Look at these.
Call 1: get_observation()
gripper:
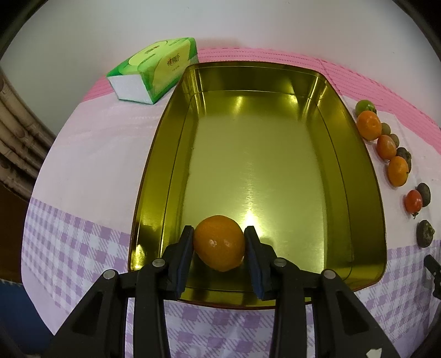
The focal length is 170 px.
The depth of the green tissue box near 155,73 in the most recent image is 0.176 m.
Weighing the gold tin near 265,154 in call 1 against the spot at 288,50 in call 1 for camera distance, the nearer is the gold tin near 265,154 in call 1.
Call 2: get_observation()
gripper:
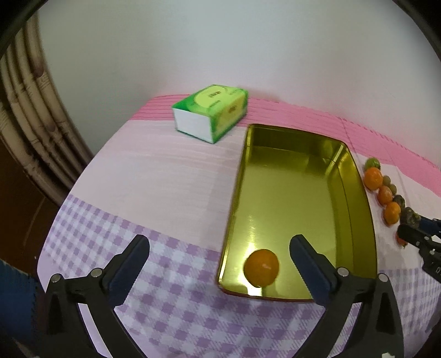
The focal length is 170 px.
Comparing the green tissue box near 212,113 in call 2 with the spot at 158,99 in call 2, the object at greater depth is the spot at 158,99 in call 2.
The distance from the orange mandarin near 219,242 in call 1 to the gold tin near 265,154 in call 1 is 0.099 m.
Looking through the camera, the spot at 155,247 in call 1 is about 0.120 m away.
